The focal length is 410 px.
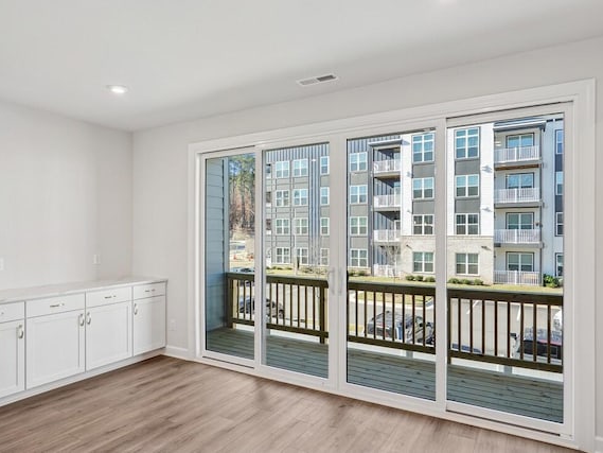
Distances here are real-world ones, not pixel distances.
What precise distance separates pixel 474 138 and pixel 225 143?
2402 millimetres

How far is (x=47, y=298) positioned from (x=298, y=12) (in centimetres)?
312

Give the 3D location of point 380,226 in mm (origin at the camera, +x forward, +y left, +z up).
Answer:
(3490, -663, 0)

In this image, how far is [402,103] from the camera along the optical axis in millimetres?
3361

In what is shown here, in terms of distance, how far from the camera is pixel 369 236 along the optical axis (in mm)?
3542

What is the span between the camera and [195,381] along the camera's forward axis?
3922mm

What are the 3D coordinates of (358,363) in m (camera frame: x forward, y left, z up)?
(3.63, -0.50, -1.19)

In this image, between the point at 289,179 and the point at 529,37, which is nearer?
the point at 529,37

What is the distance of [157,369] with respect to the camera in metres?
4.22

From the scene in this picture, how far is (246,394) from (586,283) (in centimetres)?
273

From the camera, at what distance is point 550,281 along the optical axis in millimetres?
2940

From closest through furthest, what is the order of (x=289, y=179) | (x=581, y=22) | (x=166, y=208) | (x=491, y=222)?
(x=581, y=22)
(x=491, y=222)
(x=289, y=179)
(x=166, y=208)

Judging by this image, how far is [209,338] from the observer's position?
4506 mm

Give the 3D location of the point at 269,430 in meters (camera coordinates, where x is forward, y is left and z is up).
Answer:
(2.99, 0.23, -1.47)

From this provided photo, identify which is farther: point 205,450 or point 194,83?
point 194,83

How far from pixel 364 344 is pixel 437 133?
1864mm

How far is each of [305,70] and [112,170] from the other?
2.82m

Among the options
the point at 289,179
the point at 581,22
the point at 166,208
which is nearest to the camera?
the point at 581,22

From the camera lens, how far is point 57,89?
349 cm

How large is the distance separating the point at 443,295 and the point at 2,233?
3.91 metres

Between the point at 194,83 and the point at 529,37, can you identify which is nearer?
the point at 529,37

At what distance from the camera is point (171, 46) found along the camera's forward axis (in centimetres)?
272

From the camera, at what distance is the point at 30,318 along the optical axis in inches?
134
